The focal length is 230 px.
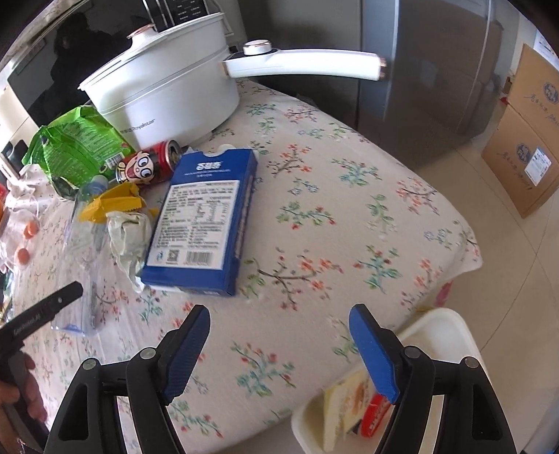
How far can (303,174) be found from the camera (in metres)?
0.241

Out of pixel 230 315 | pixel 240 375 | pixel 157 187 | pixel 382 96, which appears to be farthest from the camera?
pixel 382 96

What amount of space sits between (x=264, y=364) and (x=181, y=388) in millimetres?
103

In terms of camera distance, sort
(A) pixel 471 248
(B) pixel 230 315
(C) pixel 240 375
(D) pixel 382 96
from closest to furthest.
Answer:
(C) pixel 240 375 < (B) pixel 230 315 < (A) pixel 471 248 < (D) pixel 382 96

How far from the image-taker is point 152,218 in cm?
20.8

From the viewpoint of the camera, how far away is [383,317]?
0.508 feet

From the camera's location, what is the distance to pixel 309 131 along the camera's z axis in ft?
0.922

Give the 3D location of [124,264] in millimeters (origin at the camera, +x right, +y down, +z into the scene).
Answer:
(-150, 32, 180)

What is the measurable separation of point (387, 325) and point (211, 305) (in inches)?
5.88

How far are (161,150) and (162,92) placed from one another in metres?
0.073

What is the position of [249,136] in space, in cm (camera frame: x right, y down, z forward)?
(-4.1, -12.6, 29.2)

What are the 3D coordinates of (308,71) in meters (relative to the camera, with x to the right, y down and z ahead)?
(0.037, -0.200, 0.236)

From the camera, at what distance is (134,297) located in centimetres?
19.3

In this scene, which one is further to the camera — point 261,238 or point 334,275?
point 261,238

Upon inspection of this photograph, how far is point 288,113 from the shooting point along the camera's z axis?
31.2 centimetres

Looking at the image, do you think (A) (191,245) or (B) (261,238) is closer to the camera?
(A) (191,245)

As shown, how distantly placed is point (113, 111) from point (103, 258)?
0.191m

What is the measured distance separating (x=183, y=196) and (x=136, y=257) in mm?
77

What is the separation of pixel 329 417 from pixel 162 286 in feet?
0.720

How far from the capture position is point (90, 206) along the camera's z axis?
17.2cm

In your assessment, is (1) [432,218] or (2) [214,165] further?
(2) [214,165]

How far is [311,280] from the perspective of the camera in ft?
0.591

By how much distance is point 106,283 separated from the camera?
20.7 centimetres
